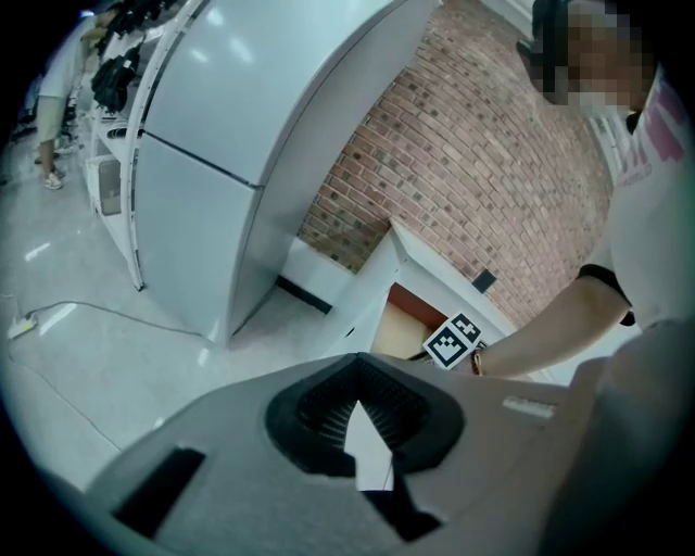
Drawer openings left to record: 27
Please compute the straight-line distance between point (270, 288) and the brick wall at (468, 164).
1355 millimeters
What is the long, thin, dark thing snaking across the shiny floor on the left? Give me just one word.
Cable
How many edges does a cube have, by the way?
Twelve edges
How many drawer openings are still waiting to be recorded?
There are 27 drawer openings left to record.
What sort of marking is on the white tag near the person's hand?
It has black-and-white blocky square patterns, like a printed fiducial marker.
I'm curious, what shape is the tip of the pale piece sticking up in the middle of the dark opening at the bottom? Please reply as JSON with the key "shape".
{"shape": "pointed"}
